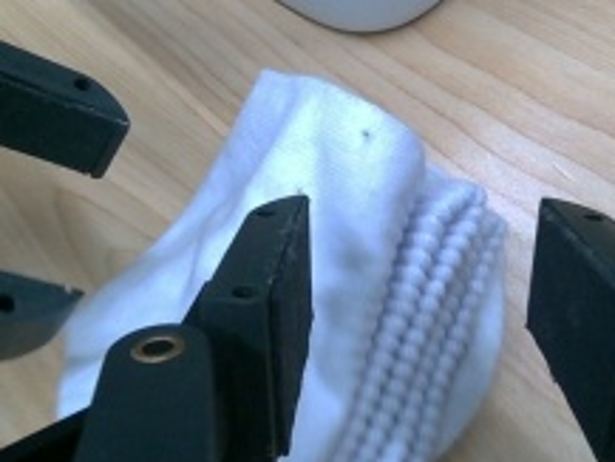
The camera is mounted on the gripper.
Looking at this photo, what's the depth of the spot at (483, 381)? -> Approximately 12.8 centimeters.
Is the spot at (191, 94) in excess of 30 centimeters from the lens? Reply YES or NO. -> NO
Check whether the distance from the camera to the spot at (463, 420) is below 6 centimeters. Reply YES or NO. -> NO
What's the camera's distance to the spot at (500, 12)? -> Depth: 18.5 centimeters.
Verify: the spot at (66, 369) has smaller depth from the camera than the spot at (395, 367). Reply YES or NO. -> NO
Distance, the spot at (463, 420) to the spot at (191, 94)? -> ~13.1 centimeters
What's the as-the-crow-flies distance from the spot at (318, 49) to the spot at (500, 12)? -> Roughly 5.8 centimeters.
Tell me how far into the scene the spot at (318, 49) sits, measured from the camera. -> It's 19.7 centimeters away.
